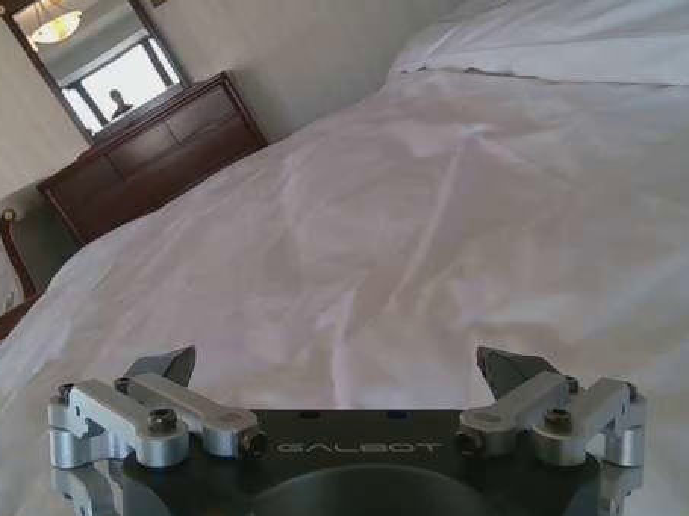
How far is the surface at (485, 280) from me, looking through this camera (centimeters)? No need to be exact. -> Approximately 40cm.
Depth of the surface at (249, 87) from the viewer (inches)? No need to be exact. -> Approximately 135in.
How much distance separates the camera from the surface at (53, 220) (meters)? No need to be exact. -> Approximately 3.27m.
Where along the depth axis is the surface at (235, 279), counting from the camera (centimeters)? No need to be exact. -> Approximately 69cm.
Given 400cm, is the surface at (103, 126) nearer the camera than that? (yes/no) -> Yes.
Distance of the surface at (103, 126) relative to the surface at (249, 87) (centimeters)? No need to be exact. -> Approximately 88cm.
